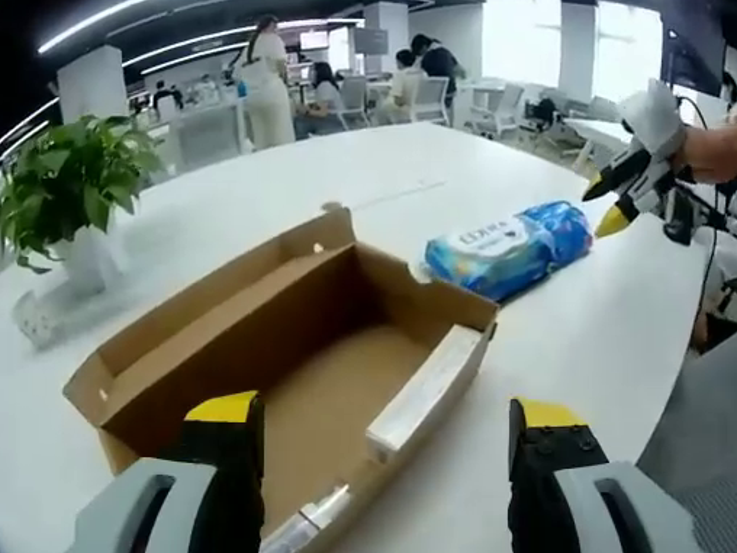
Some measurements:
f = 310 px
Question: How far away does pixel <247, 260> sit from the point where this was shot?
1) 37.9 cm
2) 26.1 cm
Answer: 1)

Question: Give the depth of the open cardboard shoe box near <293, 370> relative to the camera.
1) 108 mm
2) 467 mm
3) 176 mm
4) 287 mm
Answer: 4)

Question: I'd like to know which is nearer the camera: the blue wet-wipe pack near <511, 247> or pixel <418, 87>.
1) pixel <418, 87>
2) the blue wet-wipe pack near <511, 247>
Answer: 2)

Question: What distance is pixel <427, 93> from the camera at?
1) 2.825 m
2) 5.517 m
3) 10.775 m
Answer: 1)

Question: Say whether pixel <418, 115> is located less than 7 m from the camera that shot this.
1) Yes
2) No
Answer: 1)

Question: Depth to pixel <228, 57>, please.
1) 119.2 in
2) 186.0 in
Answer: 2)

